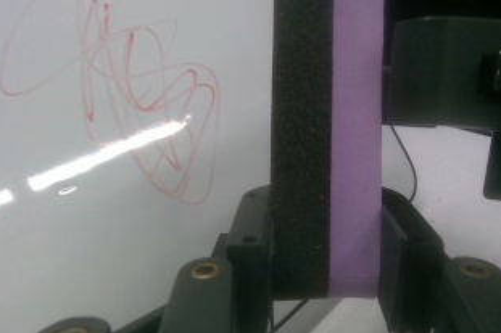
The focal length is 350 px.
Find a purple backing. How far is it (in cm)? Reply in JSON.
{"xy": [363, 271], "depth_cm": 8.0}
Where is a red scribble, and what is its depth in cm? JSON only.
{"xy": [142, 90], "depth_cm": 20.1}
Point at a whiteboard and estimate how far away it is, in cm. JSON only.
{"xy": [86, 206], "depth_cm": 17.1}
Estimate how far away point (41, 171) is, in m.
0.164
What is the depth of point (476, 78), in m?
0.078
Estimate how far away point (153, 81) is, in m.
0.205
